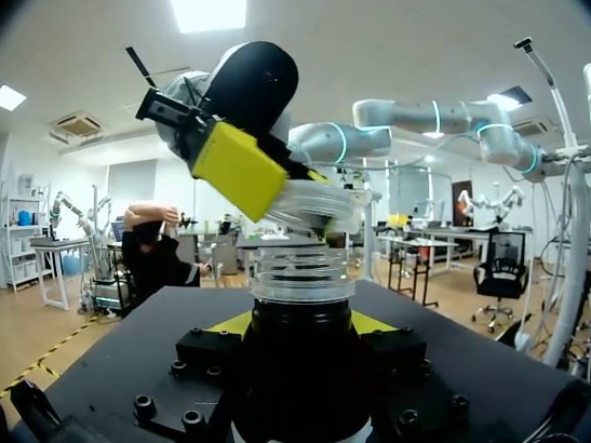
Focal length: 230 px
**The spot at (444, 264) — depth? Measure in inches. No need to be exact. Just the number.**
158

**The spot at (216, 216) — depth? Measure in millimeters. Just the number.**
3791

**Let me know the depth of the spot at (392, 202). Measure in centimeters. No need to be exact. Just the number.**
427

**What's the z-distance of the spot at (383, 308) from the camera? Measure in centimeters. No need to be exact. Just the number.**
49

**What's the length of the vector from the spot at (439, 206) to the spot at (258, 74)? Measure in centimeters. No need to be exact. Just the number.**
484

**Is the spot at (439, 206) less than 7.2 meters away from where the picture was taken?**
Yes

